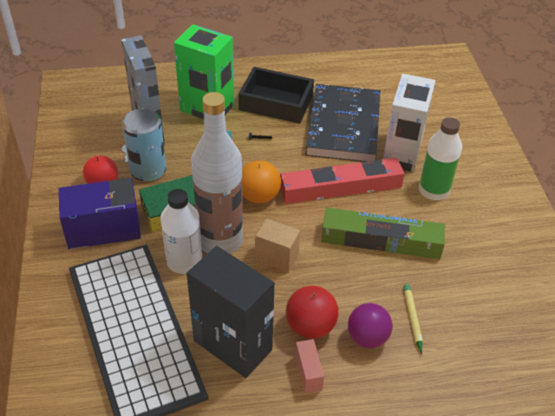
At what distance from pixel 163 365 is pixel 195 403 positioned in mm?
74

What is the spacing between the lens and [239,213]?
120.7 centimetres

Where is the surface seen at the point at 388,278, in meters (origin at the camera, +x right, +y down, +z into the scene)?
(0.181, 0.115, 1.229)

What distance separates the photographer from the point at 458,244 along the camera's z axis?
50.44 inches

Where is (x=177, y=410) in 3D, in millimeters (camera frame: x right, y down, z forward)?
(-140, 283, 1057)

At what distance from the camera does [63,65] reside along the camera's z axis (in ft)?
8.52

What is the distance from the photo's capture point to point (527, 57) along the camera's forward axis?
8.830ft

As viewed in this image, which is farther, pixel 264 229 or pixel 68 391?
pixel 264 229

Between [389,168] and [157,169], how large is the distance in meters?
0.41

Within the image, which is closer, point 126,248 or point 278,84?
point 126,248

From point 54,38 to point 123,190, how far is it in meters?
1.66

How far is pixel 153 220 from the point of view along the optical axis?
4.141 feet

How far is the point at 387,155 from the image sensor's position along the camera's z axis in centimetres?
138.7

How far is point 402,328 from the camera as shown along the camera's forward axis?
1164 mm

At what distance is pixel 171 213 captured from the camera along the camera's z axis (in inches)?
44.96

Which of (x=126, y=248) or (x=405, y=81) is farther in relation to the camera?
(x=405, y=81)

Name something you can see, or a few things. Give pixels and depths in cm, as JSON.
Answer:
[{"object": "box", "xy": [99, 213], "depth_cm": 120.8}]

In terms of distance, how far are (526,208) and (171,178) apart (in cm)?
63.8
